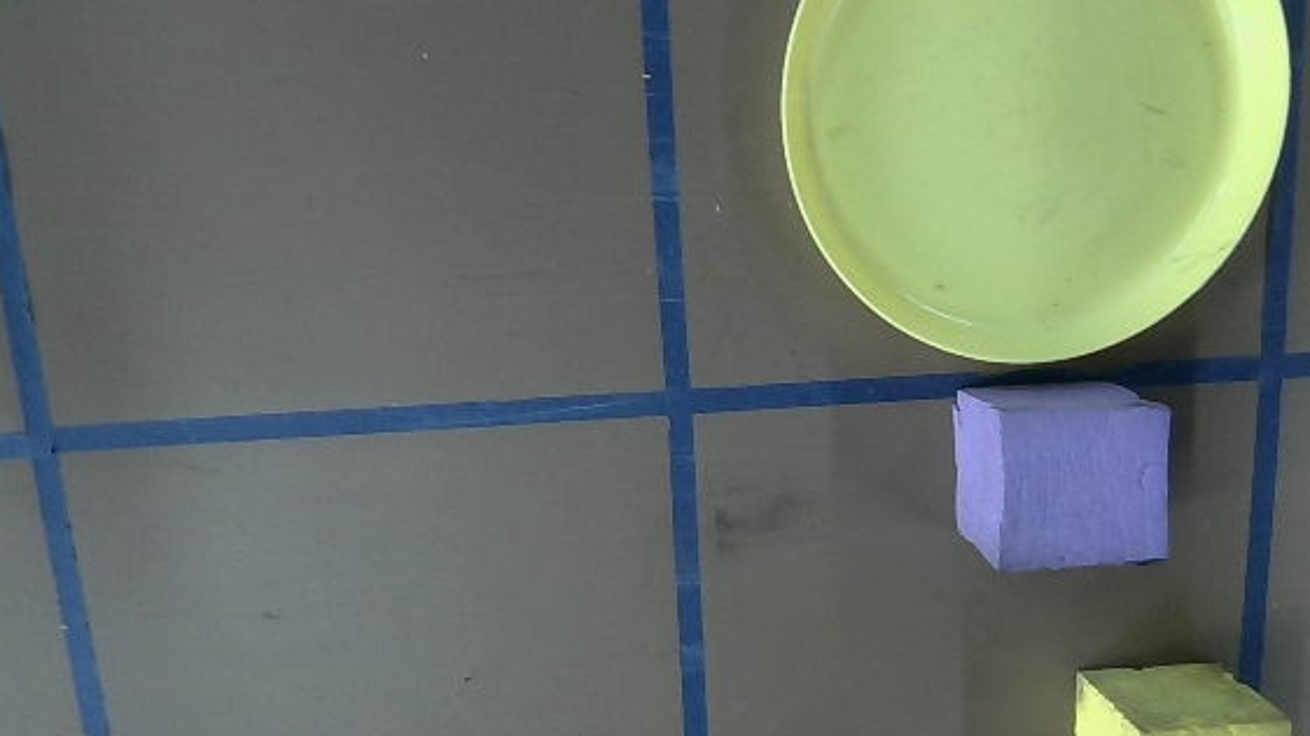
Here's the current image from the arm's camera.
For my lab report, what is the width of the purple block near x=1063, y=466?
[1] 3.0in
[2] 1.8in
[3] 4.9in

[1] 3.0in

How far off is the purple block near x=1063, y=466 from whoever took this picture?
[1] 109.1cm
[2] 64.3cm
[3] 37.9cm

[3] 37.9cm

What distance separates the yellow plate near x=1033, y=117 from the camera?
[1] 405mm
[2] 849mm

[1] 405mm

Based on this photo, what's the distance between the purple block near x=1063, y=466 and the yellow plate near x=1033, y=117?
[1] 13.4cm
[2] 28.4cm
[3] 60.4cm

[1] 13.4cm

